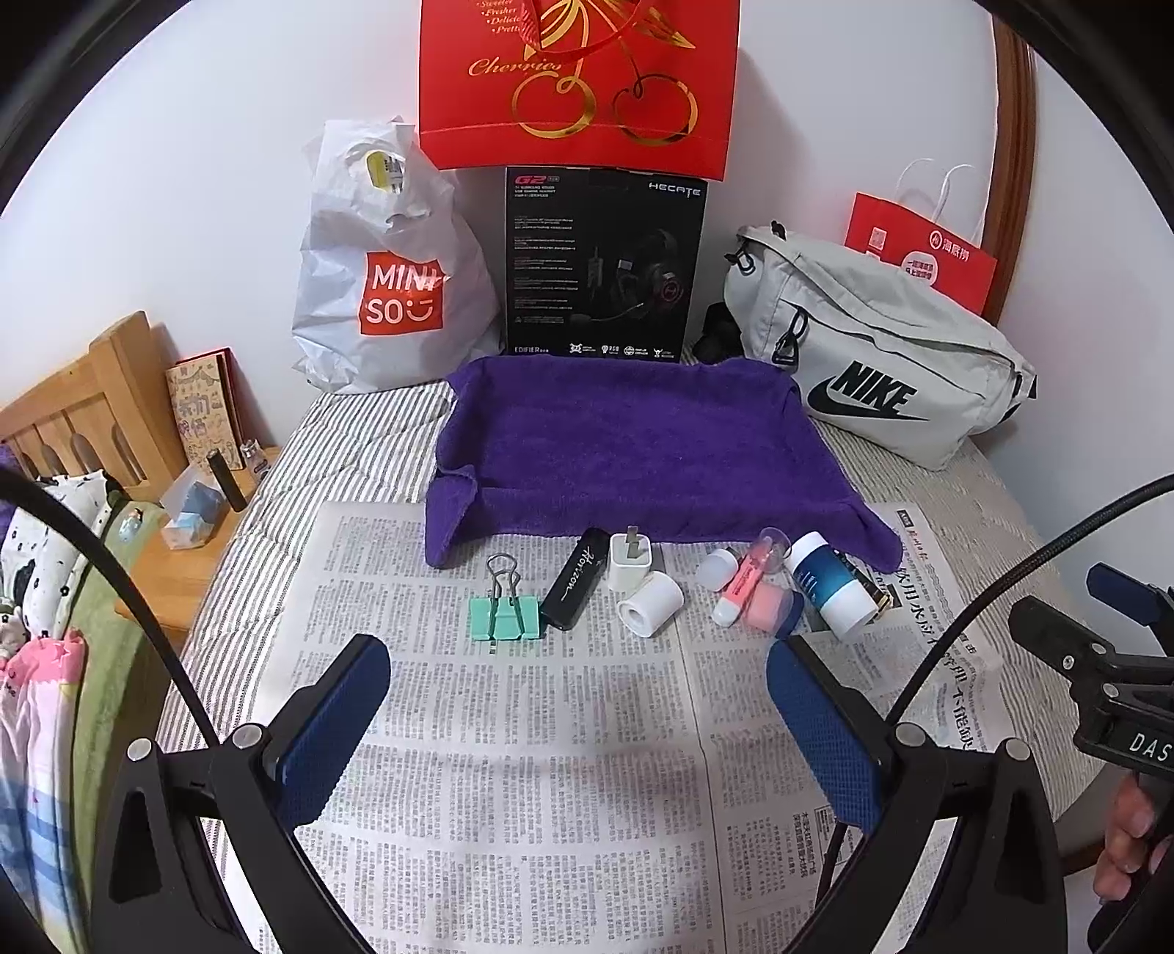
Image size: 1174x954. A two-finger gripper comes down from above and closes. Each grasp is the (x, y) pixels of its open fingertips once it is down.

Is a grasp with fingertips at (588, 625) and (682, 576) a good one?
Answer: Yes

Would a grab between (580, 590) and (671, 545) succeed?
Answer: Yes

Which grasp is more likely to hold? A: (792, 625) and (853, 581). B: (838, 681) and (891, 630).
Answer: A

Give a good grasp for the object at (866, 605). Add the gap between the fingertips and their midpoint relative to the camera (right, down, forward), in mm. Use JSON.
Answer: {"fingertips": [[776, 558], [867, 634]], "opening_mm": 90, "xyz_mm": [172, 61, 284]}

